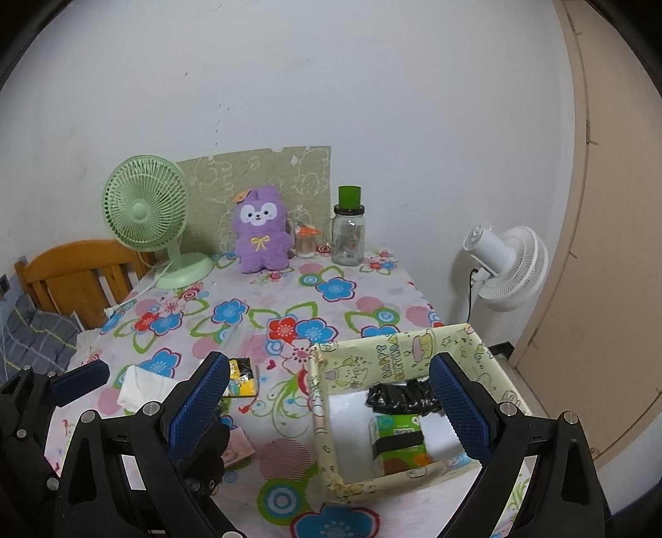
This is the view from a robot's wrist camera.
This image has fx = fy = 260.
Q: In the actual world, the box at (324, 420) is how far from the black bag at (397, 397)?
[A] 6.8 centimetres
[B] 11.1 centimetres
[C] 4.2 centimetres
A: [B]
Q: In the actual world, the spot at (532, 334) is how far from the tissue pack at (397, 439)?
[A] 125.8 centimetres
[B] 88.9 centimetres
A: [A]
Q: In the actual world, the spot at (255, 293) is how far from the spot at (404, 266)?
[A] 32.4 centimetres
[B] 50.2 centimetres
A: [B]
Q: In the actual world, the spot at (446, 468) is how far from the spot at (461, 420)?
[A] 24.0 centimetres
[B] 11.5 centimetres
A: [B]
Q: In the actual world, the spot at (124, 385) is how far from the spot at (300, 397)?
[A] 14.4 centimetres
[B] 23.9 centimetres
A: [B]
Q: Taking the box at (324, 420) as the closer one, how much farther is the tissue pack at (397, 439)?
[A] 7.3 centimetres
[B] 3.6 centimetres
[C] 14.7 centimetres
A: [B]
